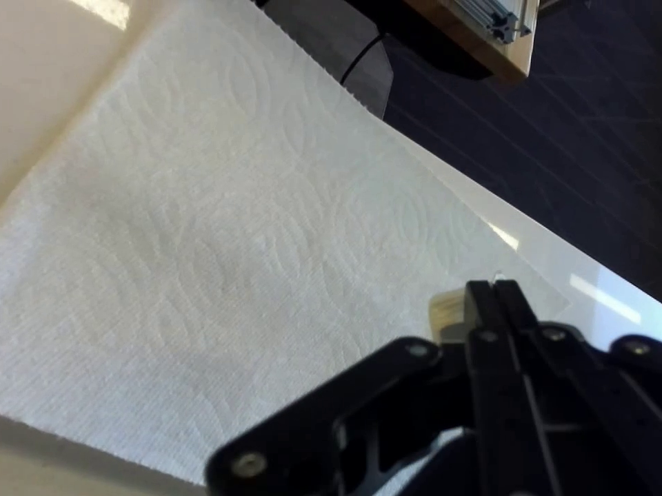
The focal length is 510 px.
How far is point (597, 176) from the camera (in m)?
2.235
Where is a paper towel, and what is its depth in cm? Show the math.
Location: (229, 240)
Edges: (105, 450), (391, 129)
Apparent span = sqrt((391 - 105)^2 + (450 - 129)^2) = 430 px
Actual span ≈ 18.3 cm
Distance from the camera = focal length * actual span / apparent span = 510 * 18.3 / 430 = 21.7 cm
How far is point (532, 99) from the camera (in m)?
1.950
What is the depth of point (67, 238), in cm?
17.4
